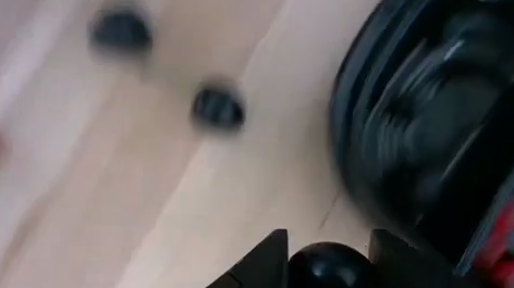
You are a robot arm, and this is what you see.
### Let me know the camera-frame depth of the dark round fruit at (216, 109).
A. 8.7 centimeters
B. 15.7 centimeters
B

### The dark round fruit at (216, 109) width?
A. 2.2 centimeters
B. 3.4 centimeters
A

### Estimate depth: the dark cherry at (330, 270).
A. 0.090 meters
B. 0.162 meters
A

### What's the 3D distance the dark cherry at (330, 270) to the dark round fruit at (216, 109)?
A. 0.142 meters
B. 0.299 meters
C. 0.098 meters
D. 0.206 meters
C

